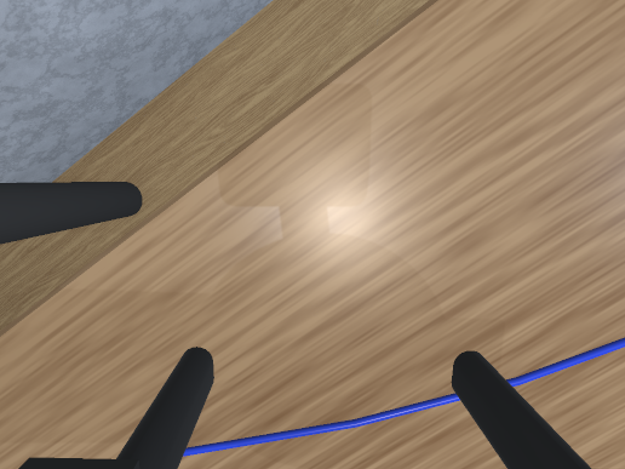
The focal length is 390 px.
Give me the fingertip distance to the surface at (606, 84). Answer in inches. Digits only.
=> 5.0
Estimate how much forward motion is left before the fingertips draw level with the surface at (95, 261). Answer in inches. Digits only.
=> 0.9
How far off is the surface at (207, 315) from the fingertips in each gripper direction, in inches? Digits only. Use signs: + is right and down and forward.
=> (-1.7, -0.4, 0.8)
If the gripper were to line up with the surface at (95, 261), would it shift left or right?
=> left
